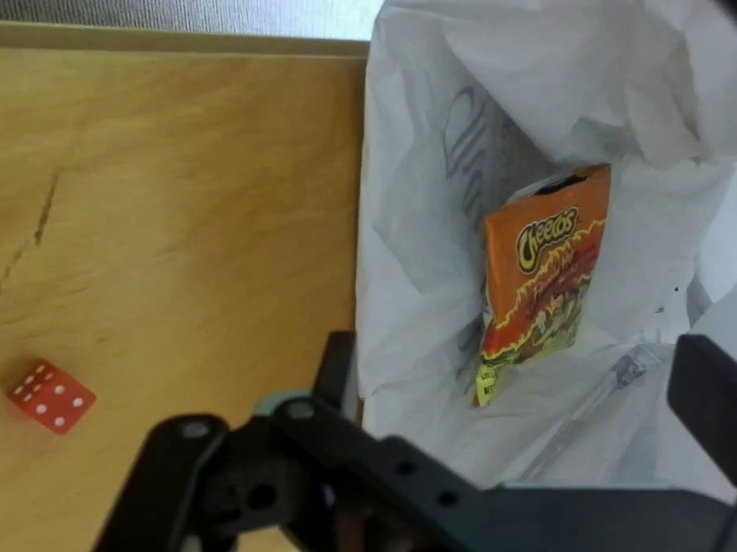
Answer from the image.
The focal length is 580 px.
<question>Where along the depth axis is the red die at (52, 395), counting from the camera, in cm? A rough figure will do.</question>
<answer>17 centimeters</answer>
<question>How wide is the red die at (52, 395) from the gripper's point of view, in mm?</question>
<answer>20 millimeters</answer>
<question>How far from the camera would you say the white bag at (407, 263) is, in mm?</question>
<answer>289 millimeters</answer>
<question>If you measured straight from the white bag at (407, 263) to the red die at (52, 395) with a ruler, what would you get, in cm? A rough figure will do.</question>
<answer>16 centimeters</answer>
